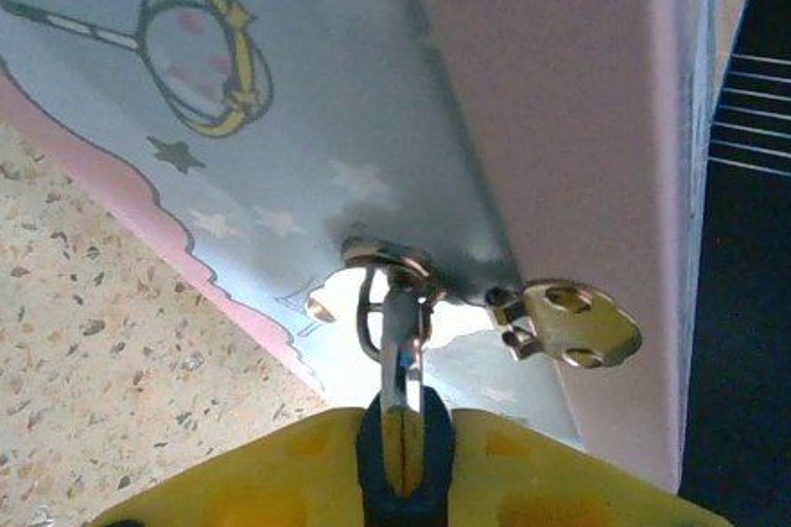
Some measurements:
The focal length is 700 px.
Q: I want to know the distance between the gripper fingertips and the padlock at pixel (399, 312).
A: 0.8 in.
